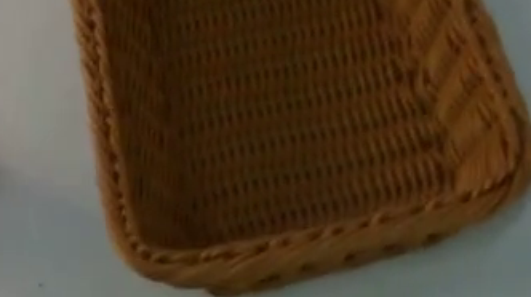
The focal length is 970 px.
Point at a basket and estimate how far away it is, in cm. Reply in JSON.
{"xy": [306, 104], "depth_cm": 52.5}
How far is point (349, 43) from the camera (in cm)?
54.5
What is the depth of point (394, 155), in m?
0.504
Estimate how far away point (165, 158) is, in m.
0.504
